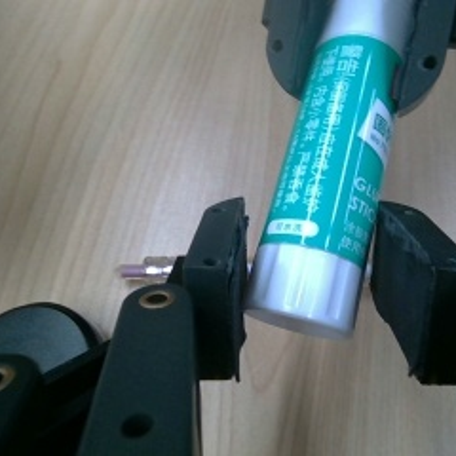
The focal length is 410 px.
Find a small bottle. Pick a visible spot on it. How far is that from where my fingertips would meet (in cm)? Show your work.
Where the fingertips would meet: at (305, 255), depth ≈ 11.4 cm
Small bottle: at (304, 289), depth ≈ 8.5 cm
Forward = object depth - fingertip depth = 8.5 - 11.4 = -2.9 cm
Right of the fingertips ≈ -0.2 cm
Down from the fingertips ≈ 0.5 cm
Straight-line distance = √(forward² + right² + down²) = √((-2.9)² + (-0.2)² + 0.5²) = 2.9 cm
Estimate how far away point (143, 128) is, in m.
0.194
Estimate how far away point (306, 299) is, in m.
0.084
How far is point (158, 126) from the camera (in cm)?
19.4
